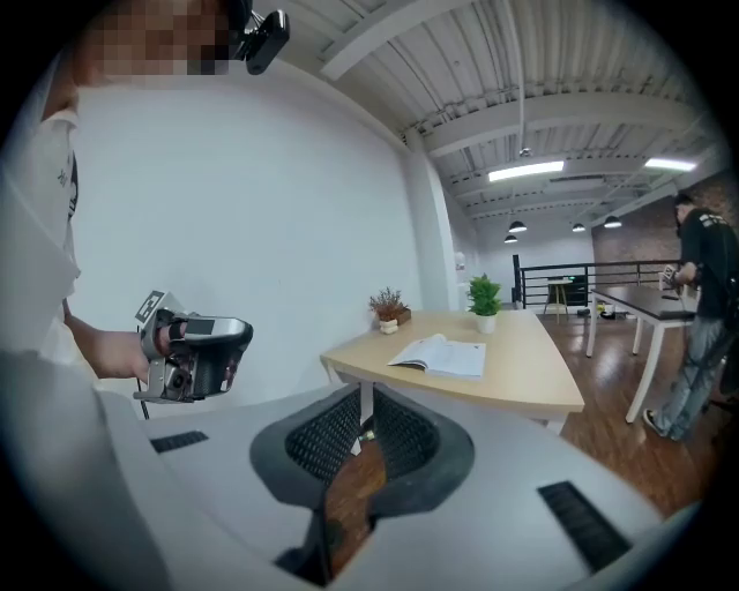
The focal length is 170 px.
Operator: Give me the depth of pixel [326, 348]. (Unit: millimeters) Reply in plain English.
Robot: The z-distance from the camera to pixel [326, 348] is 911 millimeters.
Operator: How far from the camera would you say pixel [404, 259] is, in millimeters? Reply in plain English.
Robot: Relative to the camera, pixel [404, 259] sits at a depth of 1637 millimeters.
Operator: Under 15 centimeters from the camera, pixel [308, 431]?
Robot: Yes
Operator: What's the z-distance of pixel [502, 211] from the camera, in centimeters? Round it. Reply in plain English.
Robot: The distance from the camera to pixel [502, 211] is 397 centimeters.
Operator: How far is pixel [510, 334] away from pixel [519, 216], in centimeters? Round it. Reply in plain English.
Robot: Taking depth into account, pixel [510, 334] and pixel [519, 216] are 579 centimeters apart.
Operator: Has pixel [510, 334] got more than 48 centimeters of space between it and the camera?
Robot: Yes
